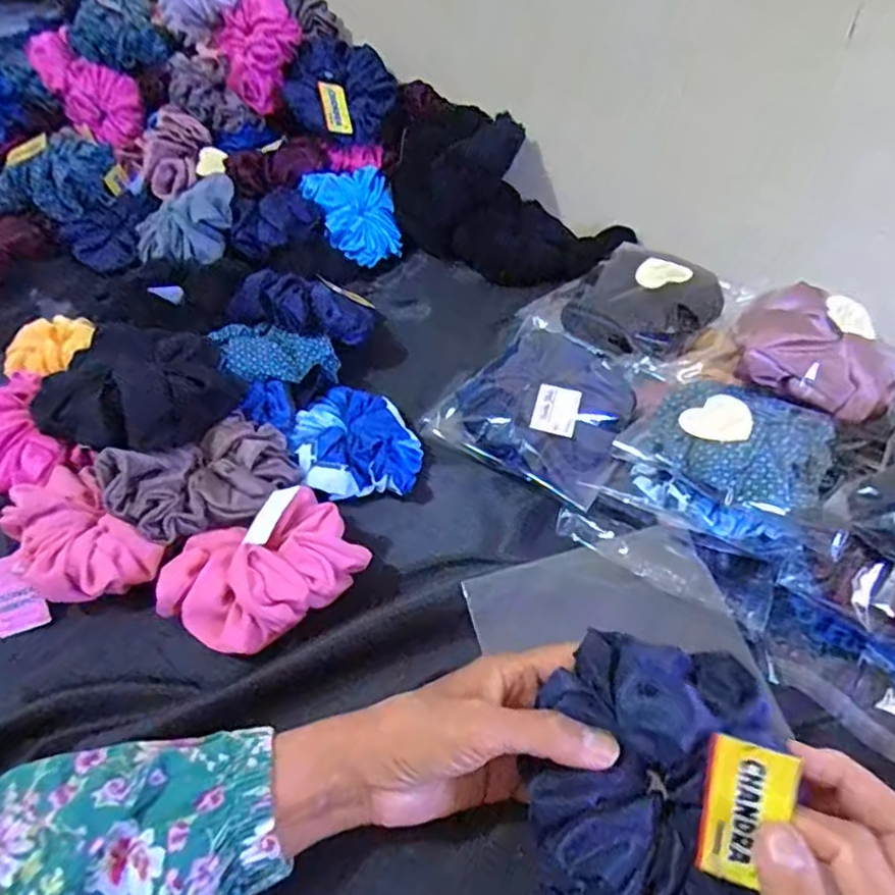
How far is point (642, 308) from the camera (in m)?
0.552
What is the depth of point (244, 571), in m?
0.388
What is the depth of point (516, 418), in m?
0.487
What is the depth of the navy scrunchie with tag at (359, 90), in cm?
76.9
